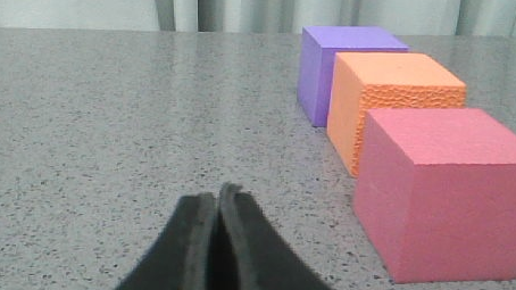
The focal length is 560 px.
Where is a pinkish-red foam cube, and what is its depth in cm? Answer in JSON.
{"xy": [452, 185], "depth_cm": 23.1}
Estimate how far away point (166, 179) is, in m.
0.33
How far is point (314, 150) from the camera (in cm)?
36.8
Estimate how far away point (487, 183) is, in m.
0.23
